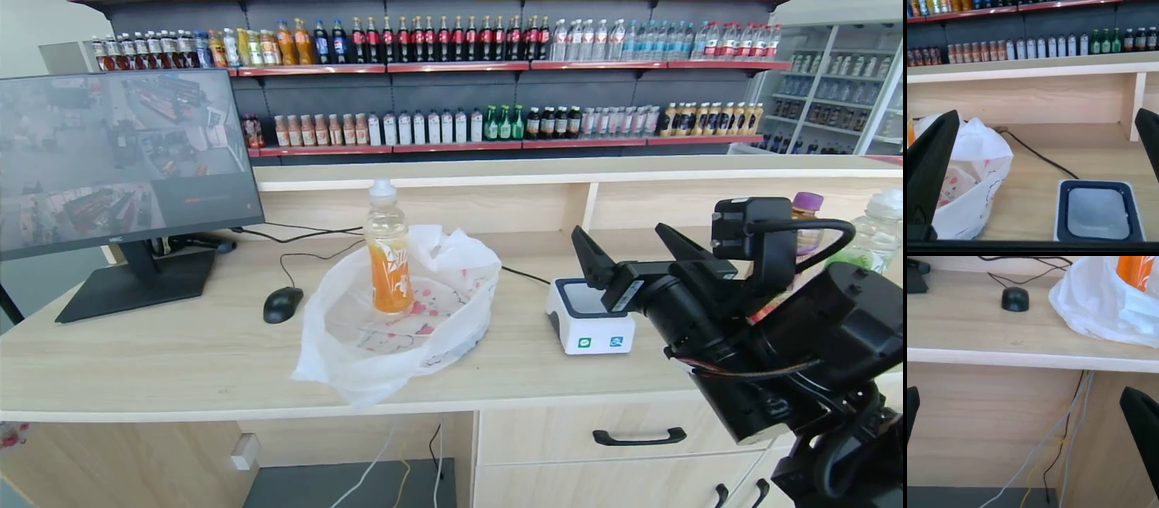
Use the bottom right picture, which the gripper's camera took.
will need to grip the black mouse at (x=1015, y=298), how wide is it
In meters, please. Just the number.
0.050

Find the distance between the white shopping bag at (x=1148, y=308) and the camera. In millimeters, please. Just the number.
302

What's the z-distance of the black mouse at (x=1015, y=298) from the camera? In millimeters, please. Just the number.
469

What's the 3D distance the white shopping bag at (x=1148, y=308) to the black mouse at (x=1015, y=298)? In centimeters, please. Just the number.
23.5

